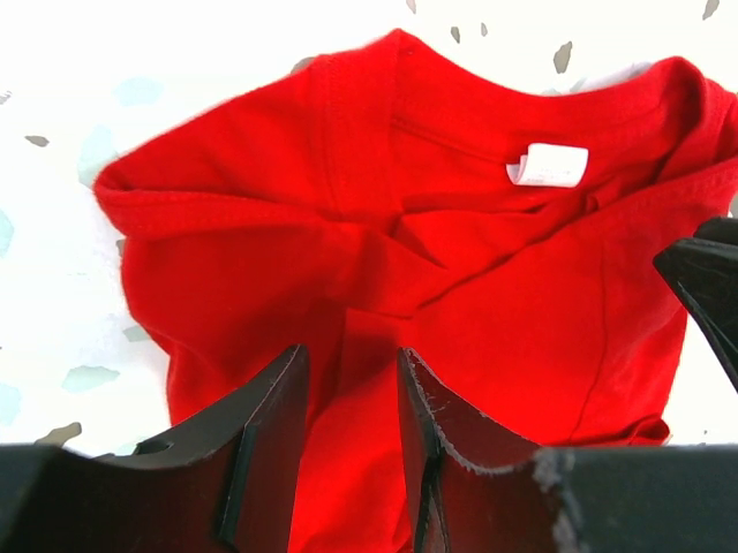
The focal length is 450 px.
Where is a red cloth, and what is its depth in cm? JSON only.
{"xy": [337, 212], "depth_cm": 15.7}
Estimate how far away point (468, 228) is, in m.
0.175
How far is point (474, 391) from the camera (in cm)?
20.5
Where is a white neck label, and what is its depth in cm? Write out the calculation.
Location: (549, 164)
Opposite edges: (545, 186), (548, 144)
Apparent size = √((548 − 545)² + (186 − 144)²) = 42 px
Physical size ≈ 1.6 cm
Distance from the camera = focal length × physical size ÷ apparent size = 450 × 1.6 ÷ 42 = 17.1 cm
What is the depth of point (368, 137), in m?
0.149
